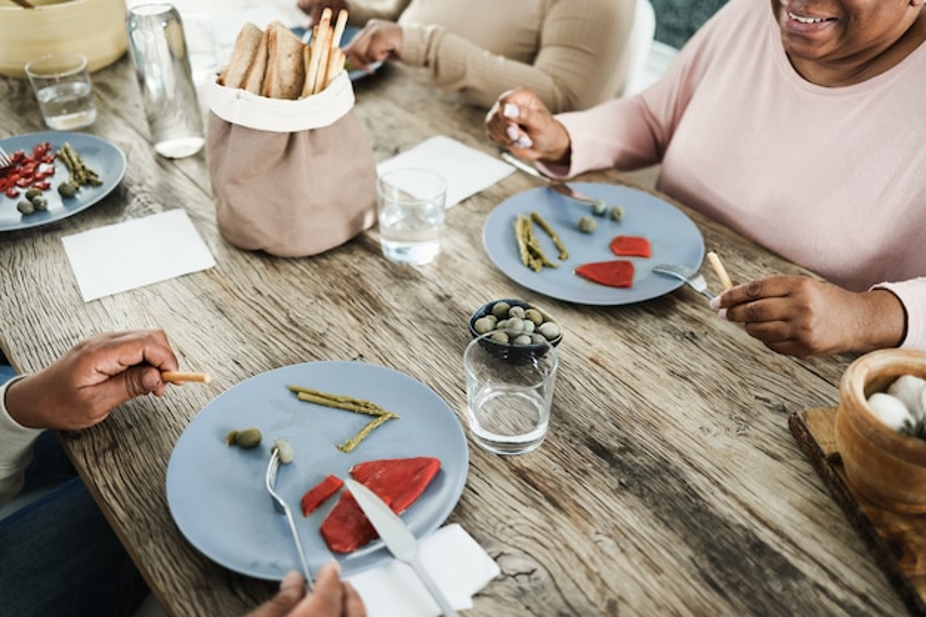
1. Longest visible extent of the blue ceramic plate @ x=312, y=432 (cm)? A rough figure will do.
26
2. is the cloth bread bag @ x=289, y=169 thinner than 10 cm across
No.
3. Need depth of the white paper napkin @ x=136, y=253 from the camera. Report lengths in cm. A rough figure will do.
129
